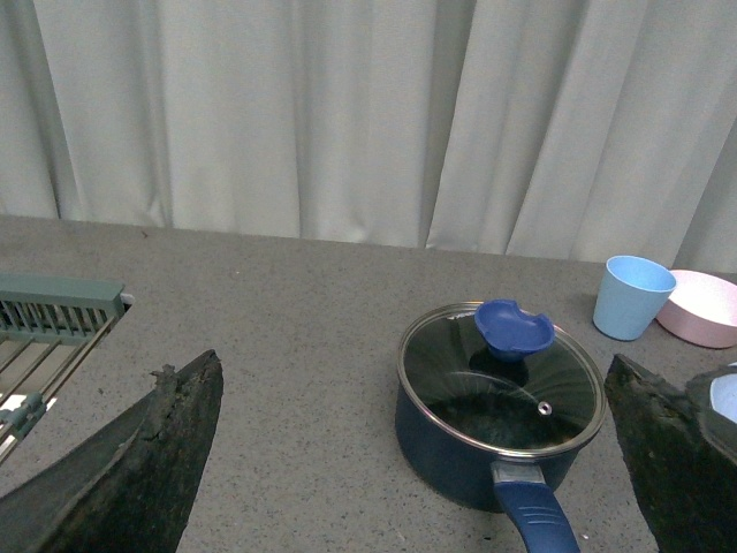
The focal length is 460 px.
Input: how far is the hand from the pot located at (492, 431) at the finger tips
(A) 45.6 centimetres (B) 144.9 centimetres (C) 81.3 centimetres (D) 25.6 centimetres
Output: D
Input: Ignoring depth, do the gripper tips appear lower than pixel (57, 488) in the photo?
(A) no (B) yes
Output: A
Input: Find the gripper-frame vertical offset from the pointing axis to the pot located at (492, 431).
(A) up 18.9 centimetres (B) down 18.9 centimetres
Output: B
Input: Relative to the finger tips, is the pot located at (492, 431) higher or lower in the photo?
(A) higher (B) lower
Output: B
